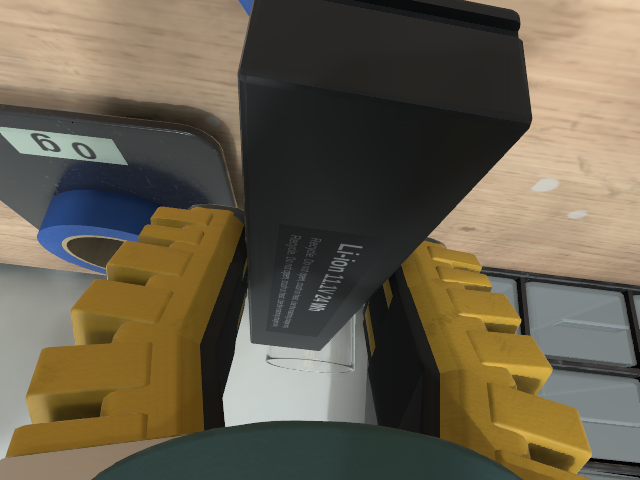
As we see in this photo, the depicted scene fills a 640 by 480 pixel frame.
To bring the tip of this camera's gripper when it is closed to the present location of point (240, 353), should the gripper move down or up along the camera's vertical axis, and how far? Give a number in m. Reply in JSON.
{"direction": "down", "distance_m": 0.120}

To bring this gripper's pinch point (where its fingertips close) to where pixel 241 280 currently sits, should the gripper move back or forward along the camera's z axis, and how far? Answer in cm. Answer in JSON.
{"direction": "back", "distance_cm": 2.0}

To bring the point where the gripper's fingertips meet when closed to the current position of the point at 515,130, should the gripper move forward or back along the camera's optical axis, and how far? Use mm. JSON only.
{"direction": "back", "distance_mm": 64}

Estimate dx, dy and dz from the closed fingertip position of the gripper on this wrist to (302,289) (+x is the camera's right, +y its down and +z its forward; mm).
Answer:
(-3, 0, 6)

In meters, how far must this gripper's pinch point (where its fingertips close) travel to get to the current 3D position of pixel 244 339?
0.425

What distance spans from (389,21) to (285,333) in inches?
5.87

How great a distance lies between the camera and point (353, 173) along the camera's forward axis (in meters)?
0.065

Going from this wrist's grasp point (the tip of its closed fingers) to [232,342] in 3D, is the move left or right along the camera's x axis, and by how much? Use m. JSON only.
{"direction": "left", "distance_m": 0.018}

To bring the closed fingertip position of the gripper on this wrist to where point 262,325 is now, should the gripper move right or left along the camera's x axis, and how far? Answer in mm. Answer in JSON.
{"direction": "left", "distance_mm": 21}

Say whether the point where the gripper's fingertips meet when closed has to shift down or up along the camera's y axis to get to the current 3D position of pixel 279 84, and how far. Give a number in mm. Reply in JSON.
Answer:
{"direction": "up", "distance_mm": 32}

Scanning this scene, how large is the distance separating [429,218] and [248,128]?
0.118 ft

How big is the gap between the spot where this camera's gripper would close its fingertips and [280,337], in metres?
0.085

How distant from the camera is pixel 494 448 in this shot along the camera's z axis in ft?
0.216

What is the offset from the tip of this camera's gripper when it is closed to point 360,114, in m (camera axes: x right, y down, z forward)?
(0.007, -0.029, -0.064)

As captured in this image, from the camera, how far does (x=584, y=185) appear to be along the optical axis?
0.251 m

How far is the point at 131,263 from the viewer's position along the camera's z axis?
0.283ft

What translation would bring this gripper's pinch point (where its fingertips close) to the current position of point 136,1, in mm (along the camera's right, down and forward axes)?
(-68, -105, 49)

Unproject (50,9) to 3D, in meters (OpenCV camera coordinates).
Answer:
(-0.108, -0.092, 0.174)

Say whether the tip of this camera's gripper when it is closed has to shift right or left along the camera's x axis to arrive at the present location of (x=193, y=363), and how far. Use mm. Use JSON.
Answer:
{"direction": "left", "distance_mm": 18}

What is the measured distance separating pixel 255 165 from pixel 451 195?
31 mm
